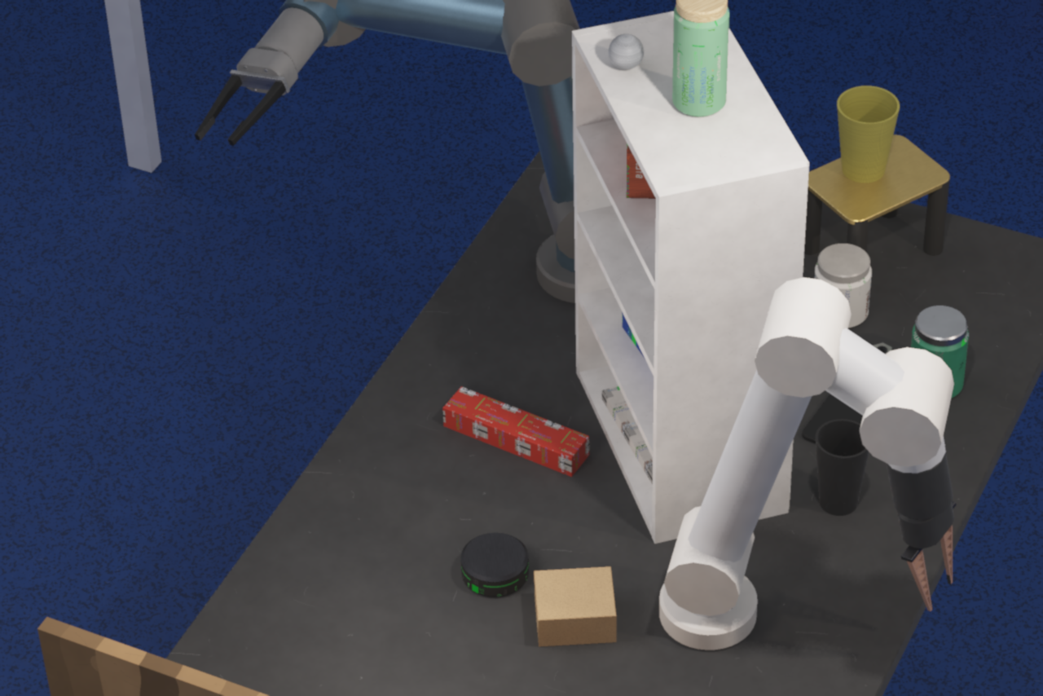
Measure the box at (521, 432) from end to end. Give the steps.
Physical size ≈ 20.3 cm
Opposite edges: (446, 403), (586, 458)
Apparent size = √((586 - 446)² + (458 - 403)²) = 150 px
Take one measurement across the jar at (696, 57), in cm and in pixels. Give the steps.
Physical size ≈ 6.2 cm
Opposite edges: (673, 57), (727, 58)
Apparent size = √((727 - 673)² + (58 - 57)²) = 54 px
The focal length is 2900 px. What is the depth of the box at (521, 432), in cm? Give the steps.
Depth = focal length × physical size / apparent size = 2900 × 20.3 / 150 = 392.5 cm
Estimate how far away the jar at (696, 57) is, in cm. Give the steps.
Depth = focal length × physical size / apparent size = 2900 × 6.2 / 54 = 333.0 cm
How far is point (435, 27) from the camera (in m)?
3.818
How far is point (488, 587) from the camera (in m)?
3.602
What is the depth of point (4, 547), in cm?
479.7
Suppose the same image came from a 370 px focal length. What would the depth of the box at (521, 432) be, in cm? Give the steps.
Depth = focal length × physical size / apparent size = 370 × 20.3 / 150 = 50.1 cm
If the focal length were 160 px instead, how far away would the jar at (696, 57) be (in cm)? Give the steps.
Depth = focal length × physical size / apparent size = 160 × 6.2 / 54 = 18.4 cm
